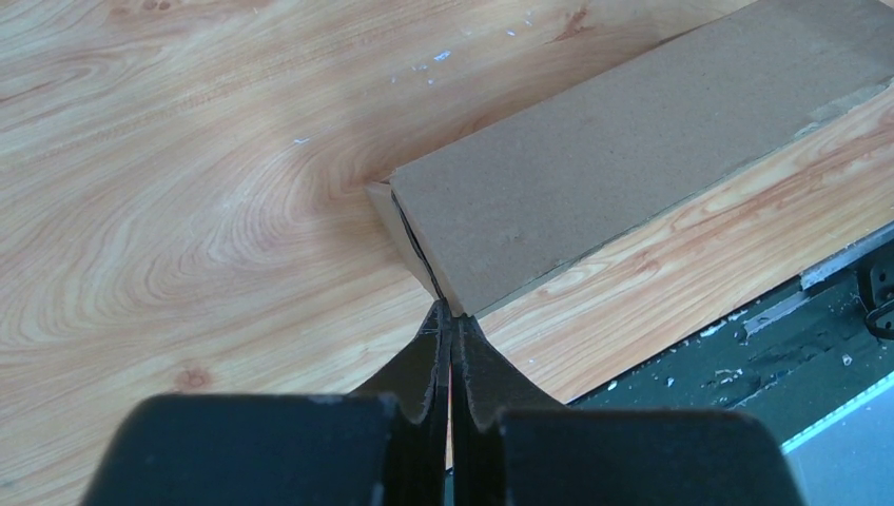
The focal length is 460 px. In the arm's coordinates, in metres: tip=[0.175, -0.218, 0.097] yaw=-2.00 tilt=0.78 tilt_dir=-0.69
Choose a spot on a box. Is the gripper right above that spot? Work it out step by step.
Box: pixel (504, 206)
Spot straight below the gripper: (408, 267)
Error right in the picture ≈ 0.011 m
Error up in the picture ≈ 0.035 m
Picture right, in the arm's axes = (cos(yaw), sin(yaw)) = (cos(-2.00), sin(-2.00)) = (-0.416, -0.909)
Picture up, in the arm's axes = (-sin(yaw), cos(yaw)) = (0.909, -0.416)
Move = error right × picture right + error up × picture up = 0.011 × (-0.416, -0.909) + 0.035 × (0.909, -0.416) = (0.027, -0.025) m
New position = tip + move = (0.175, -0.218) + (0.027, -0.025) = (0.202, -0.243) m
Length of the move = √(0.027² + (-0.025)²) = 0.037 m
Lined up (within 0.02 m)? 0.037 ≥ 0.02, so no
